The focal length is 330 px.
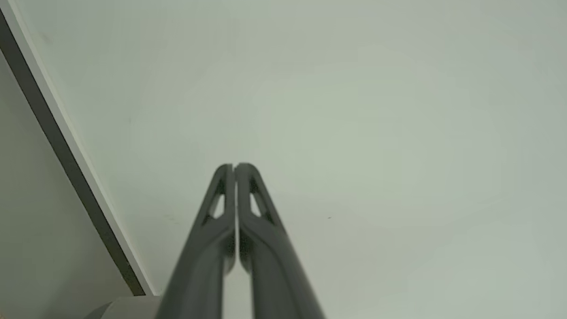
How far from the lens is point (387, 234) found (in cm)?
86.3

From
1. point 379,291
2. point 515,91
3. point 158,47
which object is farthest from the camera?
point 379,291

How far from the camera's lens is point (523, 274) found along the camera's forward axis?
95.6cm

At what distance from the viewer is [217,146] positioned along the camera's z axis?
0.70 meters

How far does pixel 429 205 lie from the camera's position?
32.40 inches

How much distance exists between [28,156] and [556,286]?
135.1cm

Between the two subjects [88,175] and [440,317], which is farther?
[440,317]

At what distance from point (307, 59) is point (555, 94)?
478 millimetres

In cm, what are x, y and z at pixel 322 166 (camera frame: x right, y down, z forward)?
(8.3, 1.7, 75.0)

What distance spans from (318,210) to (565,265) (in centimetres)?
66.9

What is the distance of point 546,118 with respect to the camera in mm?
718

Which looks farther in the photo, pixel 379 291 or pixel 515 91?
pixel 379 291

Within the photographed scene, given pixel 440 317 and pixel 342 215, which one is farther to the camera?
pixel 440 317

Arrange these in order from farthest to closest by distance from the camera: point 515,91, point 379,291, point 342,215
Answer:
point 379,291
point 342,215
point 515,91

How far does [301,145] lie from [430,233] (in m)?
0.41

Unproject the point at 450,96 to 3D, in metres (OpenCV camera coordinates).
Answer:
(0.317, -0.122, 0.683)

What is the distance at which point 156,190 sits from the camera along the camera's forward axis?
29.83 inches

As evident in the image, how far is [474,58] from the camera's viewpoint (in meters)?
0.65

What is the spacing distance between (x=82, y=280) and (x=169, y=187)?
12.32 inches

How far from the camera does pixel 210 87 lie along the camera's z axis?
634mm

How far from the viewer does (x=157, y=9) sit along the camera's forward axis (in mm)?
548

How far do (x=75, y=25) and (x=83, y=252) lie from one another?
53.1 centimetres

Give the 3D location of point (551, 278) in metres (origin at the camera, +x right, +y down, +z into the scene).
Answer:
(0.701, 0.313, 0.969)
